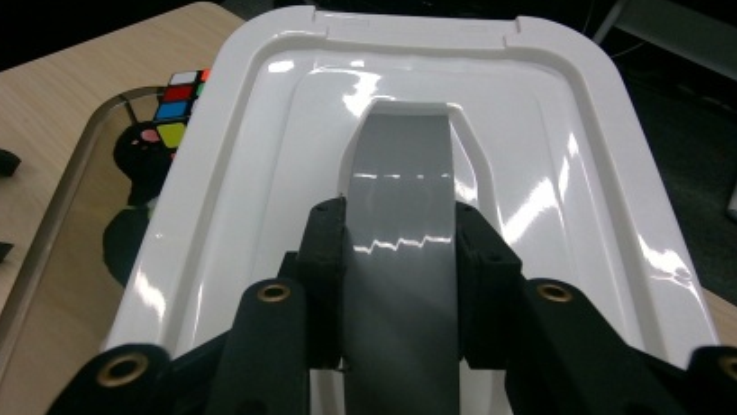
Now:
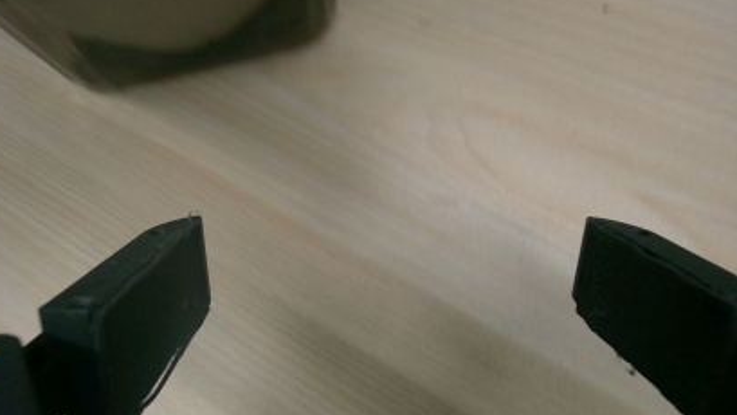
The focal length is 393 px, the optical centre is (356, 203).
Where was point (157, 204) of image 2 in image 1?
out of view
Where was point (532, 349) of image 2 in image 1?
out of view
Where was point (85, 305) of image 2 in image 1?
on the gripper
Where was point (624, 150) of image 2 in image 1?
out of view
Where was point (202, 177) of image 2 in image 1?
out of view
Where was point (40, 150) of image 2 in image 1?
out of view
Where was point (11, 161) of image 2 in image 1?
out of view
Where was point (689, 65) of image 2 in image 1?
out of view
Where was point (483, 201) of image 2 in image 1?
out of view
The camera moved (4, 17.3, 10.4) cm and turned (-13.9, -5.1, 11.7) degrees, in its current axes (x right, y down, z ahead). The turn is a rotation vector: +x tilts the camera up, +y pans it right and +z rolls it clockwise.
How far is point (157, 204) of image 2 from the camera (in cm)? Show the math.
In image 1: out of view, so can't triangulate
Depth by eye ≈ 15.0 cm
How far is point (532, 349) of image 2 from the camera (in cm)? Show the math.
In image 1: out of view, so can't triangulate
Depth by eye ≈ 12.4 cm
